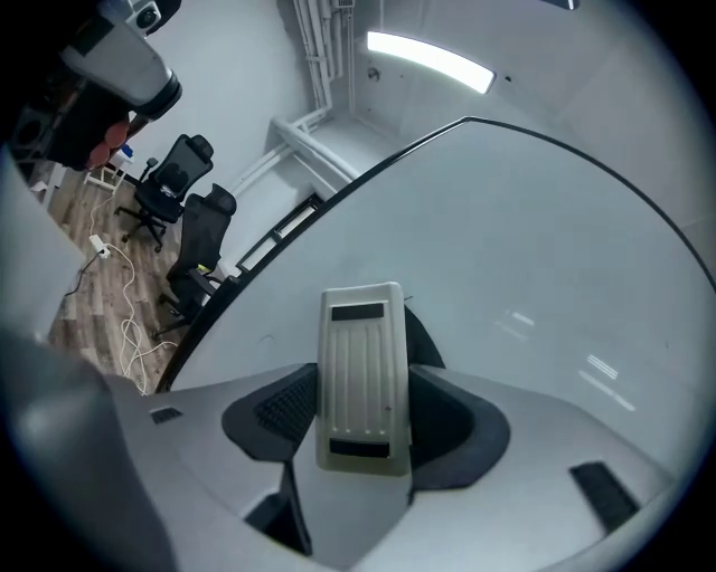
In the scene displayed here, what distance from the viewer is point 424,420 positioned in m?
0.063

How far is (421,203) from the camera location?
0.548 feet

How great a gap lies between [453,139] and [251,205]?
267.2cm

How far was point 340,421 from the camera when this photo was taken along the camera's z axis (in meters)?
0.074

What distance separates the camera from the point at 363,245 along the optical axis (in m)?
0.168

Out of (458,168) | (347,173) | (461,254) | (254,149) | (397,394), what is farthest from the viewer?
(254,149)

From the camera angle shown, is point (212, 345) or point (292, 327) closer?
point (292, 327)

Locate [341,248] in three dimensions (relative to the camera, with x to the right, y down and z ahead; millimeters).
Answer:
(-21, -39, 177)

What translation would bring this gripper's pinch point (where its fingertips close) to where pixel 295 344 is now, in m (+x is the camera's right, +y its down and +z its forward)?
(-0.053, 0.001, 0.036)

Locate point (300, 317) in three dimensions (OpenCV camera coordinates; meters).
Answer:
(-0.059, 0.031, 0.155)

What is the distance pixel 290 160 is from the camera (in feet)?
6.771

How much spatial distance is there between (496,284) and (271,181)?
2825 millimetres

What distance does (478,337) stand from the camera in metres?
0.097

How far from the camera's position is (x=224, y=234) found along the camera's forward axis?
112.0 cm

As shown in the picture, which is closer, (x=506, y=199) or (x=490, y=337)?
(x=490, y=337)

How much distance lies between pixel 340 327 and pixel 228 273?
9.218 feet

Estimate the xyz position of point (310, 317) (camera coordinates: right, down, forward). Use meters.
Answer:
(-0.047, 0.030, 0.151)

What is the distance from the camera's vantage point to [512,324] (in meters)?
0.090

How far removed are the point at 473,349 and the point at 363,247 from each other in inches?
5.09

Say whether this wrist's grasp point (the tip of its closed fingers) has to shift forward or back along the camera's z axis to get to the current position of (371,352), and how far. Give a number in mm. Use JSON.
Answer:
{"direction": "back", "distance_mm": 19}

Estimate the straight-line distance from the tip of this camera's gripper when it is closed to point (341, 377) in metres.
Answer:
0.023

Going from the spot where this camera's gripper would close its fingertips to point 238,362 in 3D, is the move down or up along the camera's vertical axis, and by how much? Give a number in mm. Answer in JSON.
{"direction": "down", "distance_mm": 35}

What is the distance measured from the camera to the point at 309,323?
149 mm

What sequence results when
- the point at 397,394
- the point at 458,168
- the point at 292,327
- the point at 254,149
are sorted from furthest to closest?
1. the point at 254,149
2. the point at 458,168
3. the point at 292,327
4. the point at 397,394

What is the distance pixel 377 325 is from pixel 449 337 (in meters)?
0.052

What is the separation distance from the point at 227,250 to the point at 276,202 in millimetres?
1003
